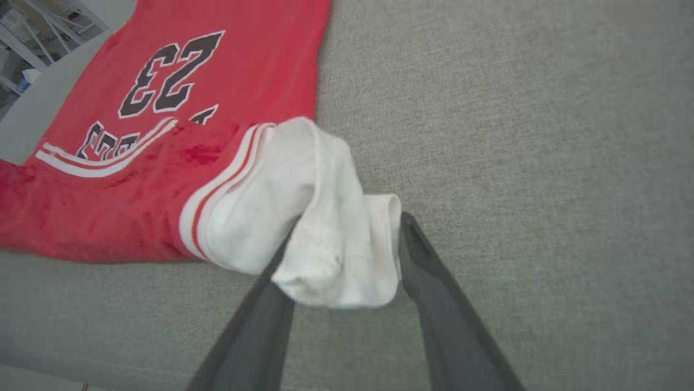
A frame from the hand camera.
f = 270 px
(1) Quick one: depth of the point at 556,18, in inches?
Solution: Somewhere near 5.2 inches.
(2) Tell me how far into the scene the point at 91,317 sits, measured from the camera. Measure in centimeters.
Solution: Its depth is about 16.8 centimeters.
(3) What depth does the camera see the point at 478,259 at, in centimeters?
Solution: I'd say 10.6 centimeters.
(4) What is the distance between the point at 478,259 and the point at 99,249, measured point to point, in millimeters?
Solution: They're about 223 millimeters apart.
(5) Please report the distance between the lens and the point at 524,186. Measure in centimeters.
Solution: Close to 10.8 centimeters.
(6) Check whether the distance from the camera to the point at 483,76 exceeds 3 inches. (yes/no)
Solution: Yes
